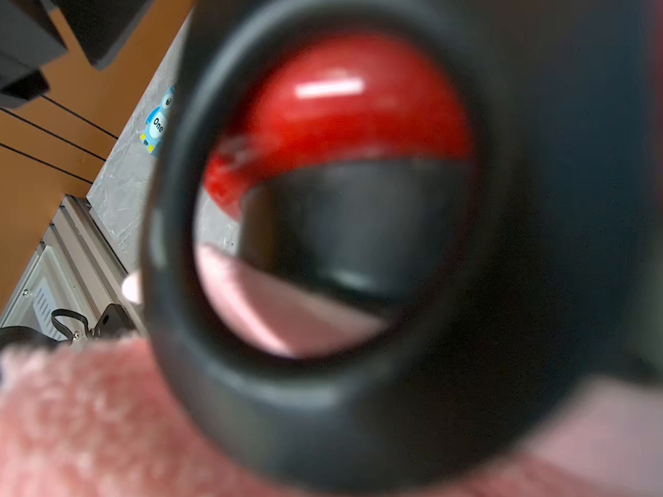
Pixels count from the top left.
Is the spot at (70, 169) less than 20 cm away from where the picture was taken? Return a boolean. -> false
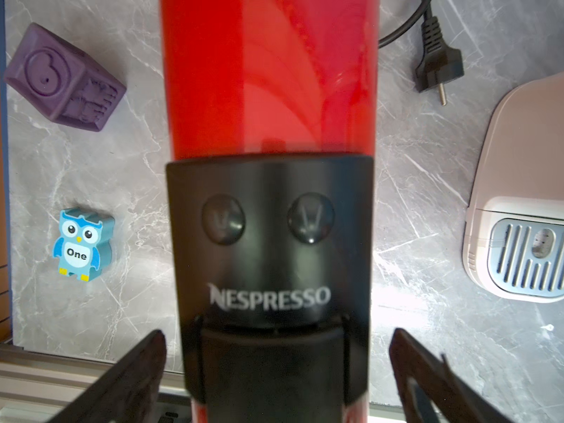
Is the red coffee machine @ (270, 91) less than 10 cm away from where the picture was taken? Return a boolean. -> true
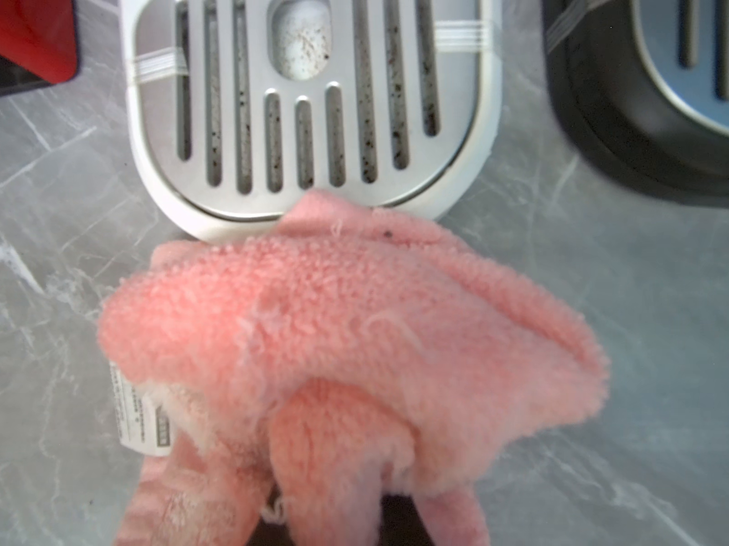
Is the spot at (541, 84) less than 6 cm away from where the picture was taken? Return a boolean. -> false
